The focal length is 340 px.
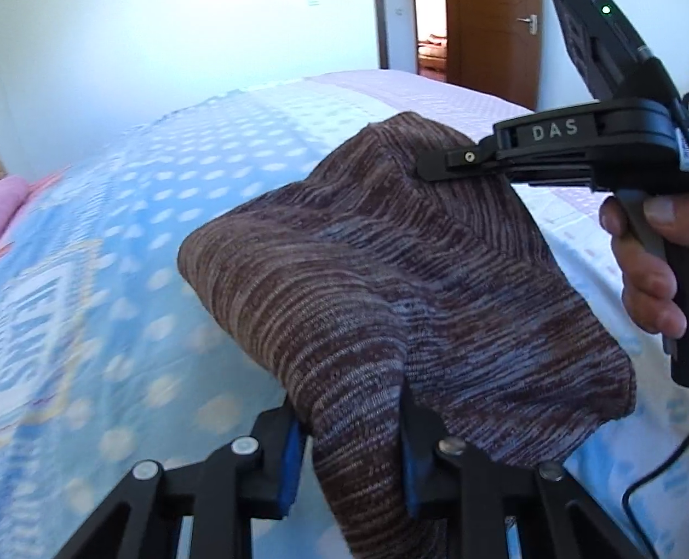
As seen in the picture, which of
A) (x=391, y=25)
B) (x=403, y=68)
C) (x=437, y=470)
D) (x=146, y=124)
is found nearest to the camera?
(x=437, y=470)

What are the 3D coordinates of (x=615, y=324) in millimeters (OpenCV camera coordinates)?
(230, 34, 214)

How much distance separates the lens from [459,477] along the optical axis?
0.205 feet

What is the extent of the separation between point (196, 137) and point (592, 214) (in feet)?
2.571

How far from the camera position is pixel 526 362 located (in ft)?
0.436

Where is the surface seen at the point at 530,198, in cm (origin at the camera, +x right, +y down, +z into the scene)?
(23.2, -10.4, 36.4)

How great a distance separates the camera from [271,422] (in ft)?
0.291

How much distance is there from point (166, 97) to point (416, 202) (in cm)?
211.0

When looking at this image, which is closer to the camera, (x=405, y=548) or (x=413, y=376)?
(x=405, y=548)

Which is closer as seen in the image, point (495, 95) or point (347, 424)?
point (347, 424)

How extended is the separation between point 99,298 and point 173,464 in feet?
0.737

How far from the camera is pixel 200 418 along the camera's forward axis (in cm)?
20.1

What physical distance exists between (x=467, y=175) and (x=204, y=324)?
23.2 cm

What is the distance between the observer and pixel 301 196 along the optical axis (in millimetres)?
196

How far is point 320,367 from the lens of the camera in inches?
3.77

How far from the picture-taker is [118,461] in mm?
170

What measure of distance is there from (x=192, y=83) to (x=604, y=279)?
2183mm

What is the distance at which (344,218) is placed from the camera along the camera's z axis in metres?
0.180

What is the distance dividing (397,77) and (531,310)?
44.44 inches

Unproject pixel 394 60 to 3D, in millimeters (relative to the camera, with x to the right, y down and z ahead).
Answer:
(616, -2759, 3515)

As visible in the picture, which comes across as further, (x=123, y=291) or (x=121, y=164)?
(x=121, y=164)

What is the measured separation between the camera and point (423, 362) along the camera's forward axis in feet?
0.429

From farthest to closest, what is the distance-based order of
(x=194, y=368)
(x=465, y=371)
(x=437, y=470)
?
(x=194, y=368), (x=465, y=371), (x=437, y=470)
